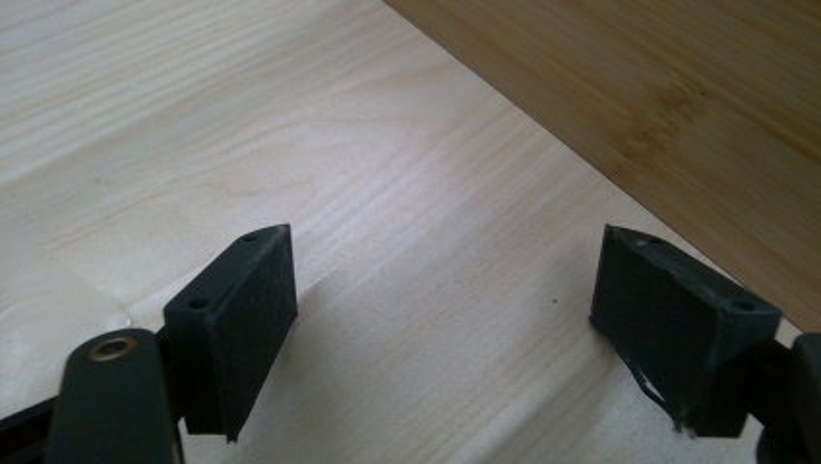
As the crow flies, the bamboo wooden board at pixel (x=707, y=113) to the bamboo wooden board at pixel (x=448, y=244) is 66mm.
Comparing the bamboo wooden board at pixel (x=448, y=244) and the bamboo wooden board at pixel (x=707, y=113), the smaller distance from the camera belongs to the bamboo wooden board at pixel (x=707, y=113).
